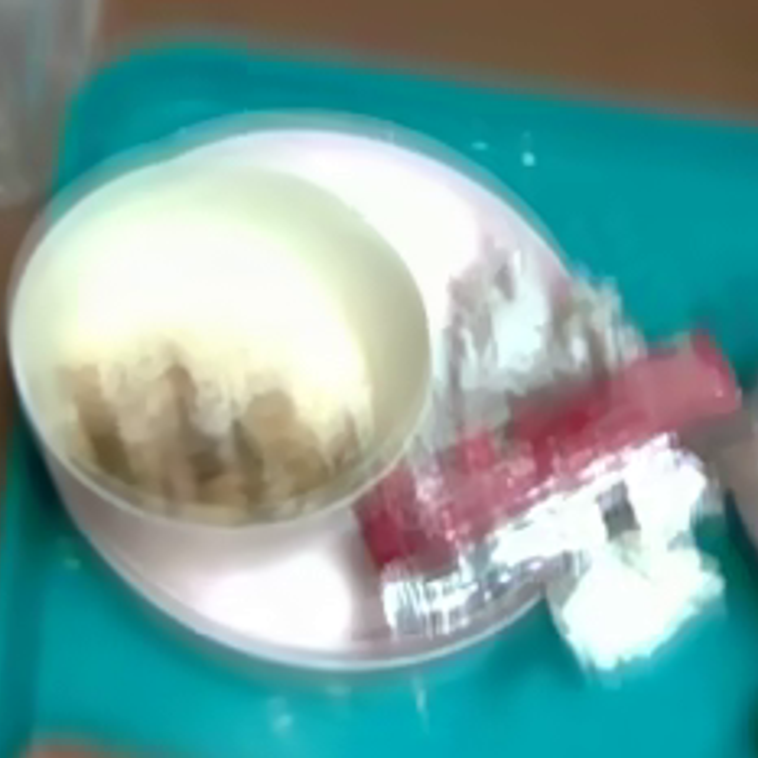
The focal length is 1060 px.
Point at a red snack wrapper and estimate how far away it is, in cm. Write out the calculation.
Location: (440, 502)
Endpoints: (365, 543), (725, 361)
Apparent span = √((725 − 365)² + (543 − 361)²) = 403 px
Real span ≈ 12.2 cm
Distance from the camera = focal length × real span / apparent span = 1060 × 12.2 / 403 = 32.1 cm
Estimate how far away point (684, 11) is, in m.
0.472
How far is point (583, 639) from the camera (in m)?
0.314
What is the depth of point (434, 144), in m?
0.407
